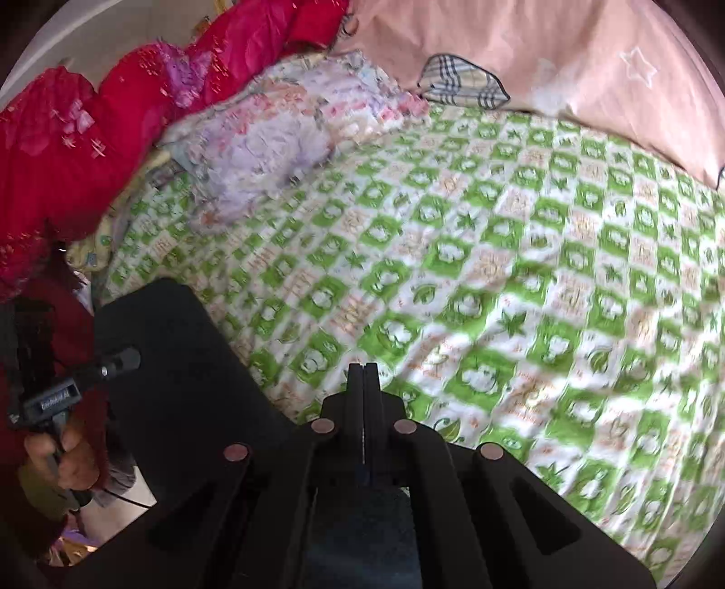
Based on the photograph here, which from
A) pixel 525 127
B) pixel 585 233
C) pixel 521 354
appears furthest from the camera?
pixel 525 127

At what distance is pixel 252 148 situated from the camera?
0.376 m

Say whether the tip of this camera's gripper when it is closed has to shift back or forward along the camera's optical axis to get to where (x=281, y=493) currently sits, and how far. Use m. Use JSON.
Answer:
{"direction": "back", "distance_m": 0.079}

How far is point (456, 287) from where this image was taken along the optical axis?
22.7cm

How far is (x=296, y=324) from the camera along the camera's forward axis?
9.96 inches

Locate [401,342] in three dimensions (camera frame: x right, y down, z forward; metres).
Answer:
(0.032, 0.034, 0.213)

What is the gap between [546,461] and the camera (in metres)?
0.128

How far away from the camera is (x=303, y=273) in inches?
11.50

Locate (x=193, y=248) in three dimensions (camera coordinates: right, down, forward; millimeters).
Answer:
(-273, -82, 396)

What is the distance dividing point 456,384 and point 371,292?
0.367 ft

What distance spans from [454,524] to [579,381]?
0.578 ft

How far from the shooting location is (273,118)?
14.73 inches

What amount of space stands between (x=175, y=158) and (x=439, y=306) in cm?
49.6

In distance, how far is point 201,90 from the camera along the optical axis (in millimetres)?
326

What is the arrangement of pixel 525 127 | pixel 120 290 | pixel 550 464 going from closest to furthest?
pixel 550 464 → pixel 525 127 → pixel 120 290

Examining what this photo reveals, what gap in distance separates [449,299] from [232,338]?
21.5 cm

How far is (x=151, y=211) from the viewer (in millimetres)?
387

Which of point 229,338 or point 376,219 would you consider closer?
point 229,338

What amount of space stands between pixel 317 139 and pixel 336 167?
73mm

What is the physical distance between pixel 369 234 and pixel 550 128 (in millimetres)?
312

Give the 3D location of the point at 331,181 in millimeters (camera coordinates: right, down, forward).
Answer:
(-39, -167, 369)

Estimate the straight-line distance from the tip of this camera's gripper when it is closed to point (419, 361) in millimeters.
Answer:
84

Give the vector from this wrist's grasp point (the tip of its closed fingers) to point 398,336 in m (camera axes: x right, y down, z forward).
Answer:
(0.030, -0.007, 0.088)

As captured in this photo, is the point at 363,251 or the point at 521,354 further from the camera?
the point at 363,251

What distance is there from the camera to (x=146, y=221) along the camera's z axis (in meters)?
0.381

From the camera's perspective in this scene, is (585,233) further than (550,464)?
Yes

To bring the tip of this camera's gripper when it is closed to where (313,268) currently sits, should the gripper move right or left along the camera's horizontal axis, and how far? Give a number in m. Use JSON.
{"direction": "left", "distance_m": 0.049}
